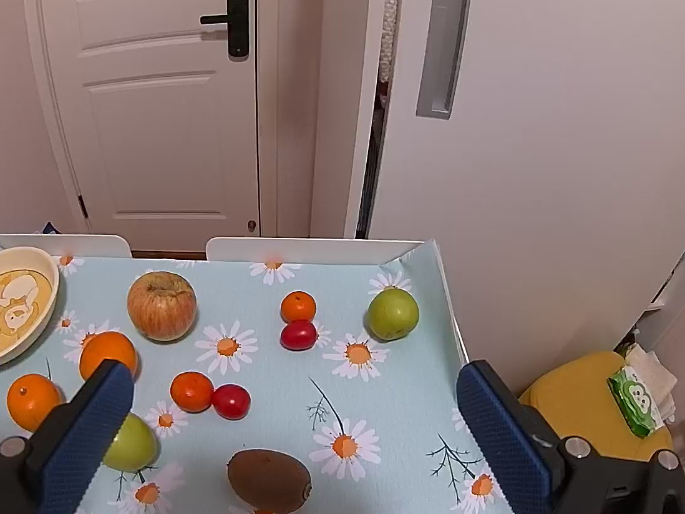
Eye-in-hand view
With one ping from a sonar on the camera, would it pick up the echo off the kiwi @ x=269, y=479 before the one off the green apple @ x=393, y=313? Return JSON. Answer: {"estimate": "yes"}
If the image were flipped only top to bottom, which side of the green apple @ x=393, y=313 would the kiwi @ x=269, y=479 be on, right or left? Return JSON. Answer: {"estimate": "left"}
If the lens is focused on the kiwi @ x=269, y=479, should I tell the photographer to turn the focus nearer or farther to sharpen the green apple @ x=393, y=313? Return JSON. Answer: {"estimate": "farther"}
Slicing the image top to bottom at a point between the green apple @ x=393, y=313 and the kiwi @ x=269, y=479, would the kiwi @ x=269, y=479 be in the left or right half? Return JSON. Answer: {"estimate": "left"}
